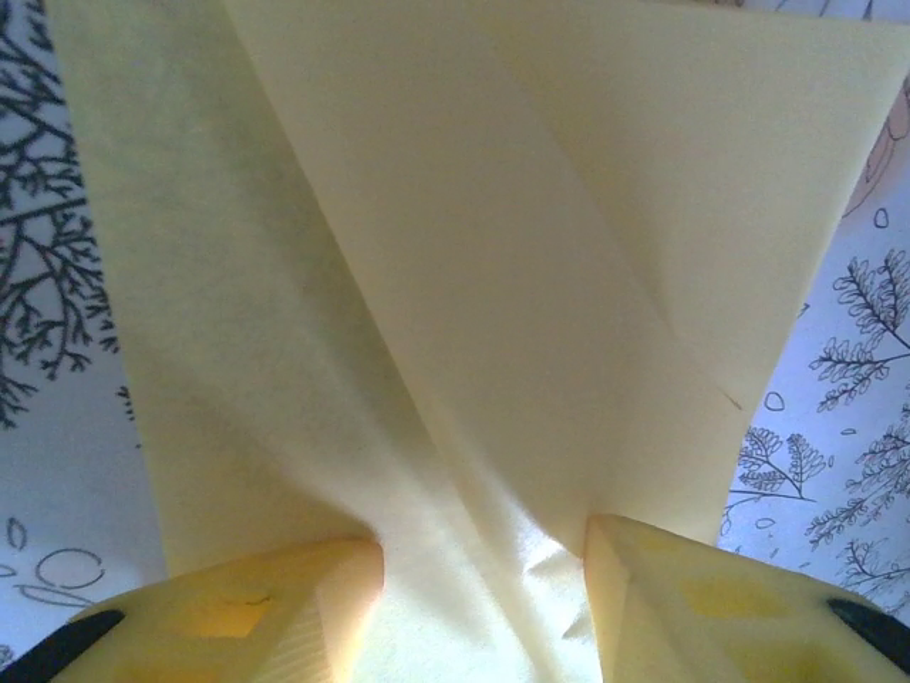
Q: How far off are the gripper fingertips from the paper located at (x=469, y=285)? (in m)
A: 0.05 metres
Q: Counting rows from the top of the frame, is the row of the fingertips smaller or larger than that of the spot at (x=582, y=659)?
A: smaller
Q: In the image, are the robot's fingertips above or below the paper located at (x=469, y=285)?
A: below
